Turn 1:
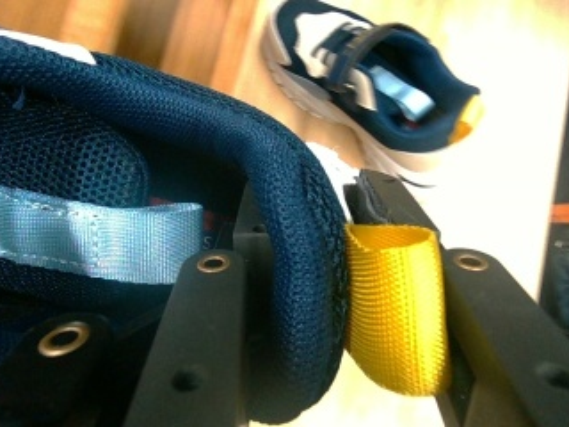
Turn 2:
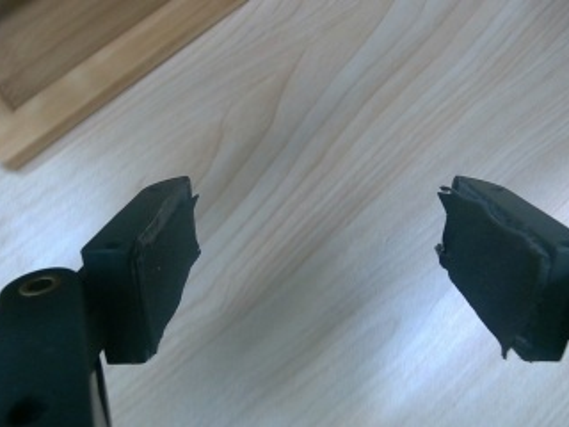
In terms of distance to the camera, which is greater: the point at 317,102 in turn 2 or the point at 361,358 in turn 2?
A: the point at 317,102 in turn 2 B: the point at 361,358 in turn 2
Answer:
A
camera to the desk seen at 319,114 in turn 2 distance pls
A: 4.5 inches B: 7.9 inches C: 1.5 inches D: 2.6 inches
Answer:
B
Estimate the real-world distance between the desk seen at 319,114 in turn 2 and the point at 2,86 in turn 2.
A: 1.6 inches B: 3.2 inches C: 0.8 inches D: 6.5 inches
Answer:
D
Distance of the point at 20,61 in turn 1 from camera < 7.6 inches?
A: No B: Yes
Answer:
B
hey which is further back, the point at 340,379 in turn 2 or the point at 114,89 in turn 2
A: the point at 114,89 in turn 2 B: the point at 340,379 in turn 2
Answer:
A
